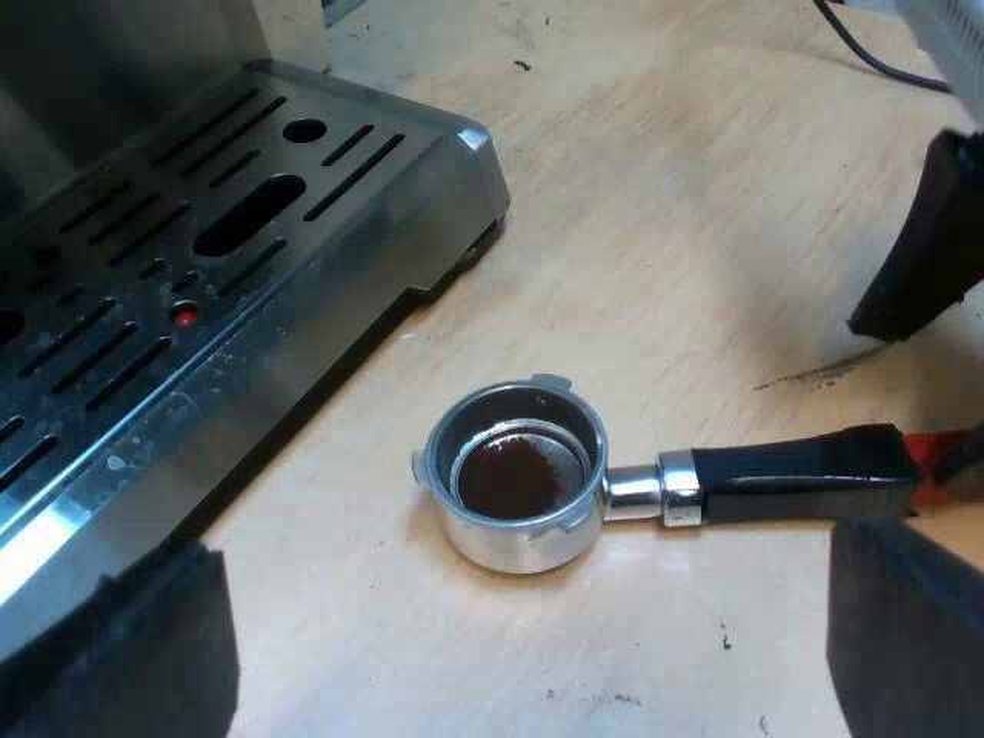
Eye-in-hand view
Operator: Should a rope on the slotted drip tray at [186, 291] be pulled rightwards to centre it in the frame?
Robot: Yes.
Operator: For someone being photographed and looking back at this camera, is the dark handle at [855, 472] on their right or left?
Robot: Left.
Operator: Panning which way, right or left, would be sensible if you want the slotted drip tray at [186, 291] centred in the shot?
Robot: Left.
